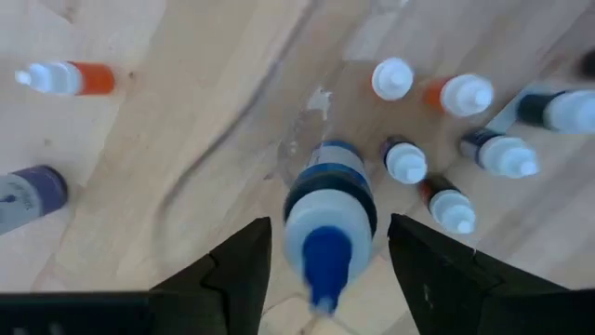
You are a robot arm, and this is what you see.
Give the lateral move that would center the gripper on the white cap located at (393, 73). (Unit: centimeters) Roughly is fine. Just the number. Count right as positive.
+3
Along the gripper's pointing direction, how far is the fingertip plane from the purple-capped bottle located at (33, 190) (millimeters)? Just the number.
82
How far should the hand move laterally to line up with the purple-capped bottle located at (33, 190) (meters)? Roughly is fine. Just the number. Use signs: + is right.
-0.19
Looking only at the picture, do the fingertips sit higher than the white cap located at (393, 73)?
no
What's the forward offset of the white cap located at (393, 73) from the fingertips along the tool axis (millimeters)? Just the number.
52
